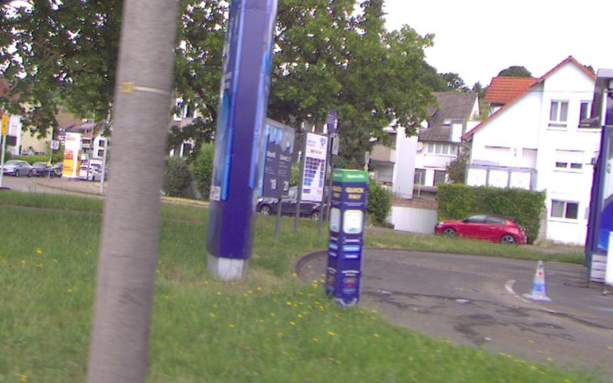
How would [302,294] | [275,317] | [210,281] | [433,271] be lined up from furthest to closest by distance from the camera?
[433,271], [210,281], [302,294], [275,317]

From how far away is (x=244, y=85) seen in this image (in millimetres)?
8741

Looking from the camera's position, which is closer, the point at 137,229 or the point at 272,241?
the point at 137,229

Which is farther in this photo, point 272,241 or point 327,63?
point 327,63

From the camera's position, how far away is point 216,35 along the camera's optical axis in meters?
24.3

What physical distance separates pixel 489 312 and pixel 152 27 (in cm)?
777

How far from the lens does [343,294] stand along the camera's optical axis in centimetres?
778

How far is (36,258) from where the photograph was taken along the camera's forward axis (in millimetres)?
9204

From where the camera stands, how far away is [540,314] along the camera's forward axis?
1025 cm

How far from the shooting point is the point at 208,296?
7575 mm

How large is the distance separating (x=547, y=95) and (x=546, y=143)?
8.78ft

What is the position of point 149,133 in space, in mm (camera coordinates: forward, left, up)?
(3340, 744, 265)

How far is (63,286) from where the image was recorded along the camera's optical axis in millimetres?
7061

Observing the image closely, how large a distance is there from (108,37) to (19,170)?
2147 inches

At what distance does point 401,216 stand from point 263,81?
36236mm

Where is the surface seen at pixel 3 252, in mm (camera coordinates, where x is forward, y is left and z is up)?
(9206, 4020, -784)

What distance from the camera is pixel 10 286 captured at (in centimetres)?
678

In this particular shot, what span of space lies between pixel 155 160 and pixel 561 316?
8.42 meters

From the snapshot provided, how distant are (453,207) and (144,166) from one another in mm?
34395

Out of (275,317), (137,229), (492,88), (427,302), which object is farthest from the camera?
(492,88)

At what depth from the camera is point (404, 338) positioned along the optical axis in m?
6.31

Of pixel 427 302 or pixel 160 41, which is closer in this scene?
pixel 160 41

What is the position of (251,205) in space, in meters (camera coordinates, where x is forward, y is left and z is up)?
(8.85, 0.69, -0.17)
